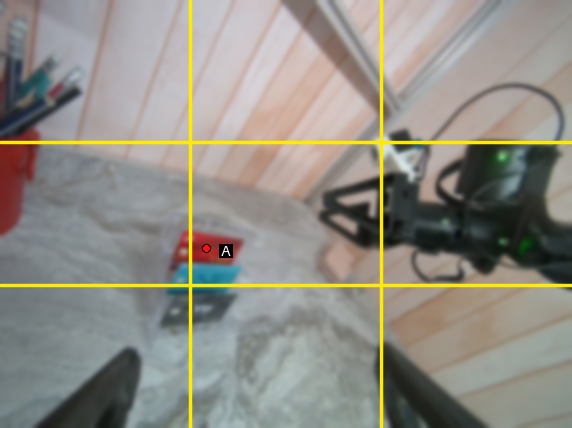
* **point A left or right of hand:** left
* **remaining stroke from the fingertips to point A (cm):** 18
